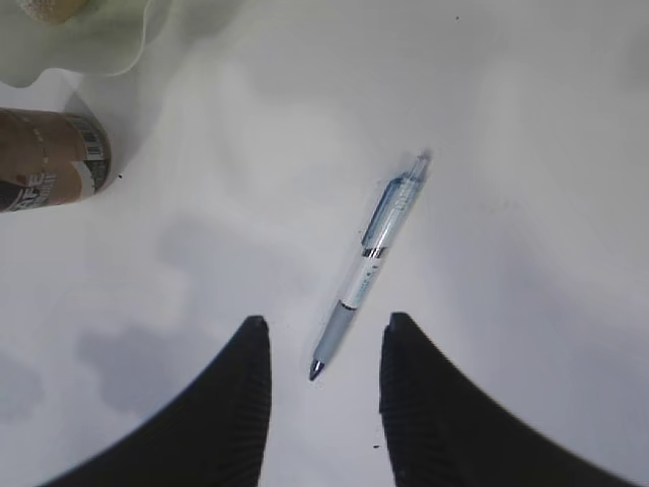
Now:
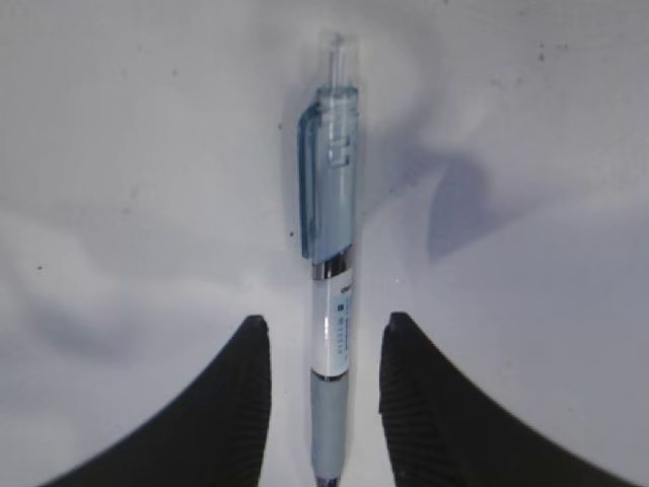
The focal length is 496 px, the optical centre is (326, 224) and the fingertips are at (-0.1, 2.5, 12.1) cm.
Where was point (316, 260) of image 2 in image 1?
[367, 247]
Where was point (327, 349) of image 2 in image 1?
[351, 291]
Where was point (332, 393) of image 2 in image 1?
[344, 315]
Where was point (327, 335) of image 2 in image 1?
[355, 284]
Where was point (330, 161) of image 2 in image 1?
[395, 205]
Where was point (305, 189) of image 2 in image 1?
[377, 213]
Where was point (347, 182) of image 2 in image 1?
[398, 218]
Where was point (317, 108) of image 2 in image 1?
[400, 180]
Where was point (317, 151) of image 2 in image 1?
[391, 198]
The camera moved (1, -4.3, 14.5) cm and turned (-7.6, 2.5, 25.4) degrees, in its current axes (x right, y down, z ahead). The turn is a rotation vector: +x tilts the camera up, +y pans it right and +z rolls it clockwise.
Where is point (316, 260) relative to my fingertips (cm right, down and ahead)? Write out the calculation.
Same point in image 1: (367, 247)
Lens distortion: small
Corrected for the turn = (367, 247) rotated by (7.6, -2.5, -25.4) degrees = (338, 168)
Disparity in y = 168 − 260 = -92 px
Pixels from centre = 168 − 224 = -56 px
Depth = (focal length × move down − pixels from centre × move ahead) ÷ disparity = (496 × (-4.3) − (-56) × 14.5) ÷ (-92) = (-2132.8 − (-812)) ÷ (-92) = -1320.8 ÷ (-92) = 14.4 cm
Right of the camera = (x − centre x) × depth ÷ focal length = (316 − 326) × 14.4 ÷ 496 = -0.3 cm
Down from the camera = (y − centre y) × depth ÷ focal length = (260 − 224) × 14.4 ÷ 496 = 1.0 cm
Offset = (right, down, depth) − fingertips = (-0.3, 1.0, 14.4) − (-0.1, 2.5, 12.1) = (-0.2, -1.5, 2.3) cm
Would the fingertips close on that exact spot? no
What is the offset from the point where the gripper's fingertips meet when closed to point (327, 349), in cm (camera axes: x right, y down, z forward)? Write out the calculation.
Same point in image 1: (351, 291)
Lens distortion: small
Corrected for the turn = (351, 291) rotated by (7.6, -2.5, -25.4) degrees = (342, 215)
Disparity in y = 215 − 349 = -134 px
Pixels from centre = 215 − 224 = -9 px
Depth = (focal length × move down − pixels from centre × move ahead) ÷ disparity = (496 × (-4.3) − (-9) × 14.5) ÷ (-134) = (-2132.8 − (-130.5)) ÷ (-134) = -2002.3 ÷ (-134) = 14.9 cm
Right of the camera = (x − centre x) × depth ÷ focal length = (327 − 326) × 14.9 ÷ 496 = 0.0 cm
Down from the camera = (y − centre y) × depth ÷ focal length = (349 − 224) × 14.9 ÷ 496 = 3.8 cm
Offset = (right, down, depth) − fingertips = (0.0, 3.8, 14.9) − (-0.1, 2.5, 12.1) = (0.1, 1.3, 2.8) cm
Would the fingertips close on that exact spot? no
